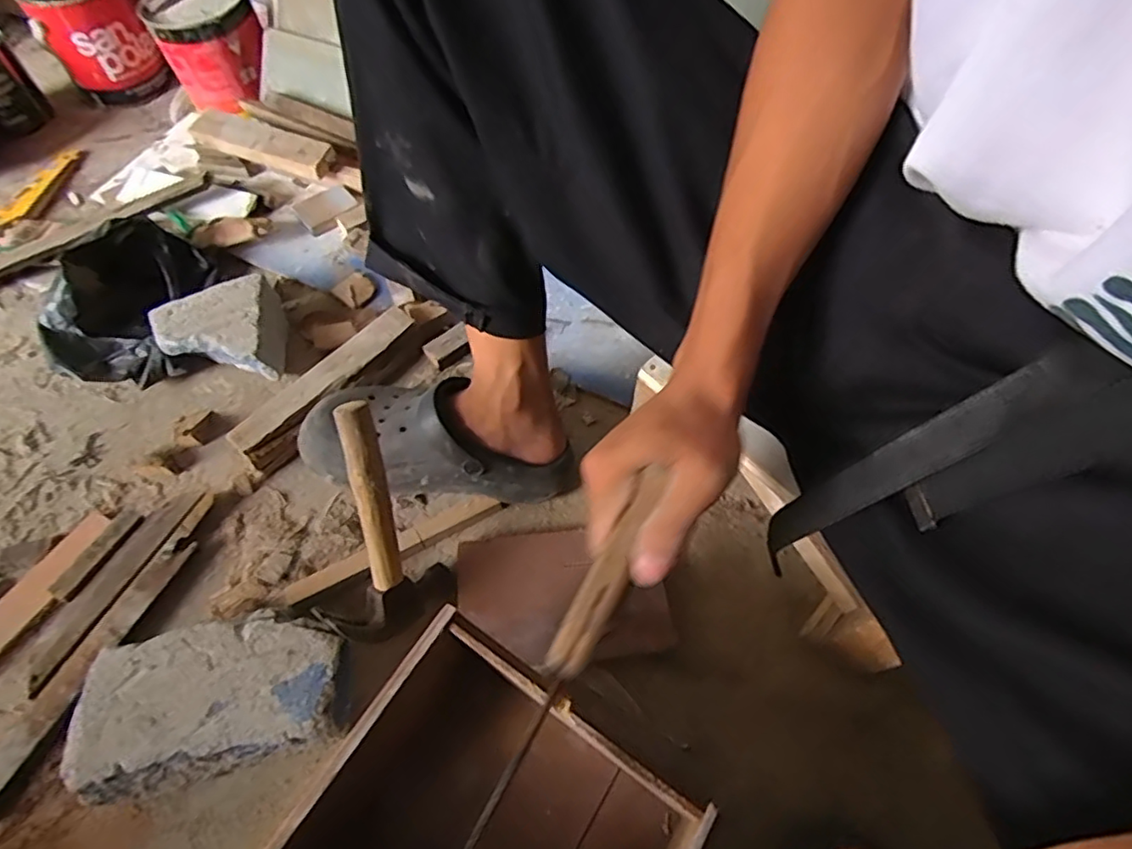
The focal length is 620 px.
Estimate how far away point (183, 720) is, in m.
0.496
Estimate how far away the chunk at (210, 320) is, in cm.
73.6
